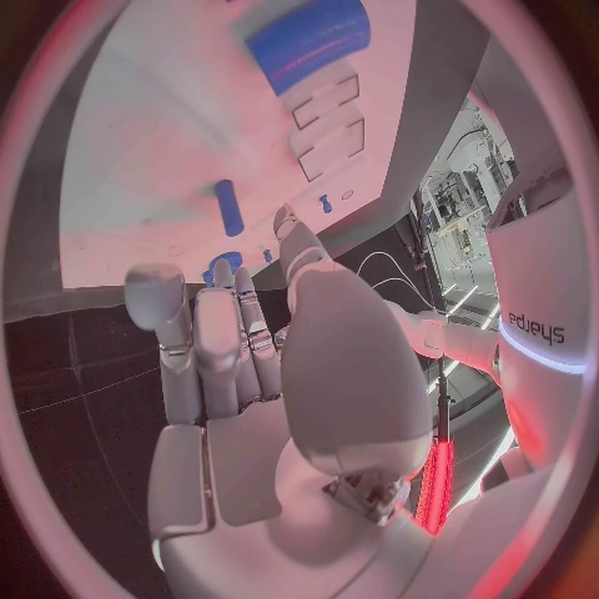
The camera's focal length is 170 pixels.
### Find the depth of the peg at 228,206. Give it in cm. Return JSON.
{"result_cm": 12.6}

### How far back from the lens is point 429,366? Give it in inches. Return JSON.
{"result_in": 21.8}

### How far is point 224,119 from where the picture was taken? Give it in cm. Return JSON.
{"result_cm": 8.7}

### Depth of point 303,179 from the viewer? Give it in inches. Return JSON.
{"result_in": 7.3}

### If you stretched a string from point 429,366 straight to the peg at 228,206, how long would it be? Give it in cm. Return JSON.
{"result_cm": 81.7}

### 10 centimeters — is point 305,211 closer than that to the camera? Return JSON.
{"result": false}

